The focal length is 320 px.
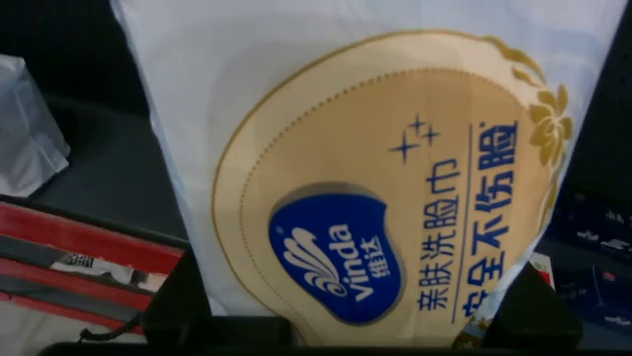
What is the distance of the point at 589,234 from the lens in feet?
1.239

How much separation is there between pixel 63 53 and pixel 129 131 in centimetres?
10.2

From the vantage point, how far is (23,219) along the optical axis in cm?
30.7

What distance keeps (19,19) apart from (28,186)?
180mm

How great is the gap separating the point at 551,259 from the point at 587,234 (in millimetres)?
65

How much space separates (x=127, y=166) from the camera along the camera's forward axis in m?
0.344

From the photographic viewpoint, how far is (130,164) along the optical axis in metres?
0.345

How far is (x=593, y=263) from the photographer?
359 mm

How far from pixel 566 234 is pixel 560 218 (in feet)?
0.074

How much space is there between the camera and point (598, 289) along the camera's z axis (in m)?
0.342

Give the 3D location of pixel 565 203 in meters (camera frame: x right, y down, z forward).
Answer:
(0.315, 0.033, 0.402)

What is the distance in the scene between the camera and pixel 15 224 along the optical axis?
0.309m

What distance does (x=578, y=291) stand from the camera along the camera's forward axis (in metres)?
0.340

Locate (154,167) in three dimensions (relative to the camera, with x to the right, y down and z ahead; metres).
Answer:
(-0.175, -0.010, 0.351)
